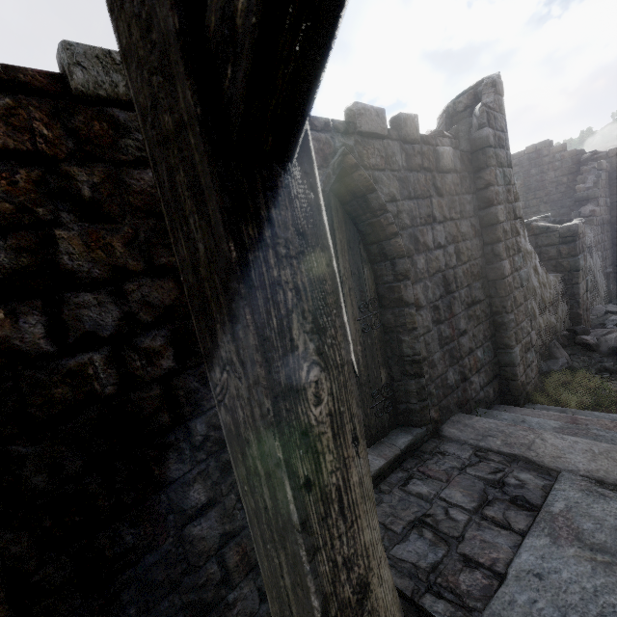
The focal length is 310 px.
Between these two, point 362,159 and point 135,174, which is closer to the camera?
point 135,174

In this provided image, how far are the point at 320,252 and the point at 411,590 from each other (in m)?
3.58

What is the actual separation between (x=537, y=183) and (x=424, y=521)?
2066 cm

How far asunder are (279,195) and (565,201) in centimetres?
2221

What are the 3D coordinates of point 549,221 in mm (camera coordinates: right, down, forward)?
(8305, -3000, 10609)

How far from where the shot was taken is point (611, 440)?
4316 mm

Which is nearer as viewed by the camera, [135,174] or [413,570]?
[135,174]

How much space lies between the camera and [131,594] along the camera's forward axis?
7.45ft

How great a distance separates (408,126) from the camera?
14.7 feet

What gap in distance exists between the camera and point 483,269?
620 cm

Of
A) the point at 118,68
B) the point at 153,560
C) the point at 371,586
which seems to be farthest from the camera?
the point at 153,560

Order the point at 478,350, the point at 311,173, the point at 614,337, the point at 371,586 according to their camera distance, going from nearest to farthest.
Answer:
the point at 311,173, the point at 371,586, the point at 478,350, the point at 614,337

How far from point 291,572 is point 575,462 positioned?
4.72m

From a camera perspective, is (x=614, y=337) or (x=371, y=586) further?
(x=614, y=337)

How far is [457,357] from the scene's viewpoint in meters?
5.52

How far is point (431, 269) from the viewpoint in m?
5.05

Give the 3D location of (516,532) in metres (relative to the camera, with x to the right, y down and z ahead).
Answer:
(2.13, 2.30, 3.16)

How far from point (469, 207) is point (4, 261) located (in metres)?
6.58

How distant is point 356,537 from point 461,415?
531 cm

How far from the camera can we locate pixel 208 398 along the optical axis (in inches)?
108

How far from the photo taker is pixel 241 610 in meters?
2.86

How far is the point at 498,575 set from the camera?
2.81m

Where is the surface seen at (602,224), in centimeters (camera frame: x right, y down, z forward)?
(1360, -391, 1430)
